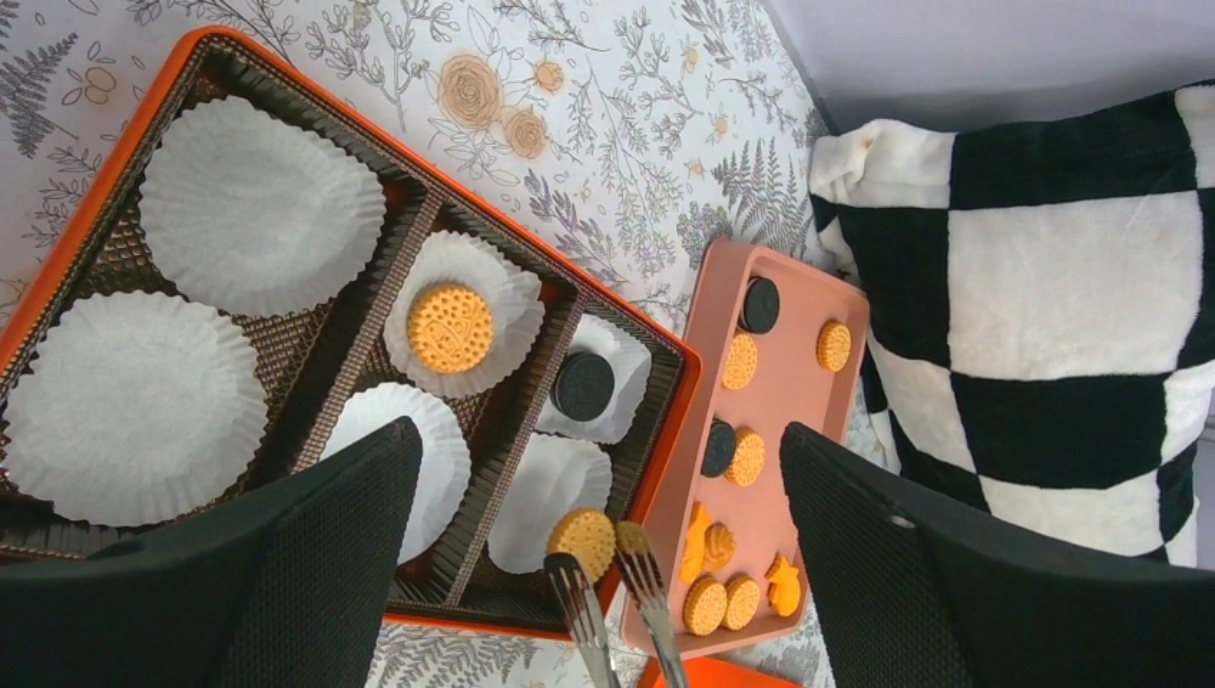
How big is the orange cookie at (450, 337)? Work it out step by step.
Physical size ≈ 4.8 cm
Edge pixels: (450, 284), (450, 373)
Size in the image = 373 - 284 = 89 px
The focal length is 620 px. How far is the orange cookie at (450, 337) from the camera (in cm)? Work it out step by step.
Depth = focal length · physical size / size in the image = 620 · 4.8 / 89 = 33.4 cm
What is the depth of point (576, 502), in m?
0.416
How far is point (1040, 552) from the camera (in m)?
0.072
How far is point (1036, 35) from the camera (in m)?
0.448
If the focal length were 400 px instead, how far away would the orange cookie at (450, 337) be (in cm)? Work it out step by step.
Depth = focal length · physical size / size in the image = 400 · 4.8 / 89 = 21.6 cm
